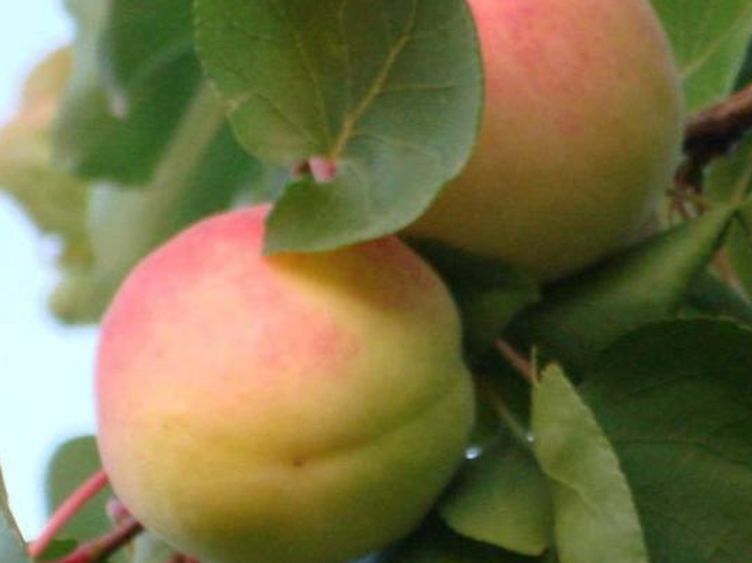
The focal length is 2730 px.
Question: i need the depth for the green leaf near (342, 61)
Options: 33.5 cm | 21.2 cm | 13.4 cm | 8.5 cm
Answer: 33.5 cm

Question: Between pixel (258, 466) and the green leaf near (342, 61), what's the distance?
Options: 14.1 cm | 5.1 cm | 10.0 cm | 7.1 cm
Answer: 5.1 cm

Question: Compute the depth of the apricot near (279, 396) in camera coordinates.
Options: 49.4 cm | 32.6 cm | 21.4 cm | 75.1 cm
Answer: 32.6 cm

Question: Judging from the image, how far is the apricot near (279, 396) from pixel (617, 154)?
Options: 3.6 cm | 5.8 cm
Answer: 5.8 cm

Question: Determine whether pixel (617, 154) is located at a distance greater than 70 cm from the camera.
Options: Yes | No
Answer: No

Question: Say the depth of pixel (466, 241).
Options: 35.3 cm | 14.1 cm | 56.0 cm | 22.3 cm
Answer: 35.3 cm

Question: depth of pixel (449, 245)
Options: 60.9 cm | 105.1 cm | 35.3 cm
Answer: 35.3 cm

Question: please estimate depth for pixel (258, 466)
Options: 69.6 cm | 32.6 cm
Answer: 32.6 cm

